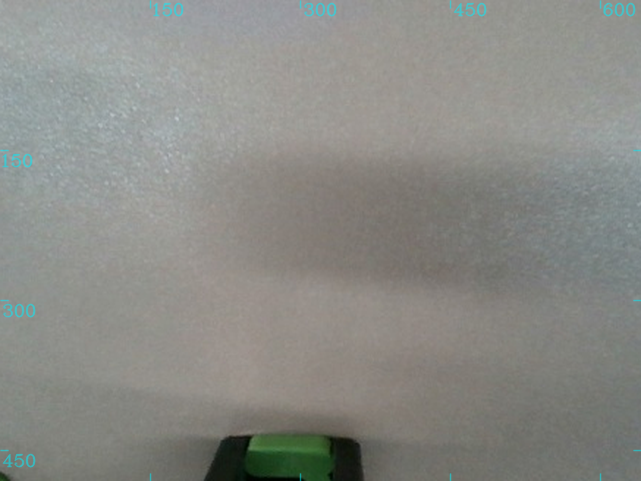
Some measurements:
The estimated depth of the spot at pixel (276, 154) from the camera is 14.6 centimetres.
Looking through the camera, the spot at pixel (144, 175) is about 14.7 centimetres away.
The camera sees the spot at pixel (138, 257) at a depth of 14.9 centimetres.
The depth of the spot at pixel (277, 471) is 14.5 centimetres.
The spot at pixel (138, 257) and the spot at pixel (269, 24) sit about 6.8 centimetres from each other.
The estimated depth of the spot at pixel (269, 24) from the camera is 14.2 centimetres.
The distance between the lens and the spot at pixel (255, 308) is 15.0 centimetres.
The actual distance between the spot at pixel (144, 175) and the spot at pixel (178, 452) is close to 7.7 centimetres.
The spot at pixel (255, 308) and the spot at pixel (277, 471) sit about 4.3 centimetres from each other.
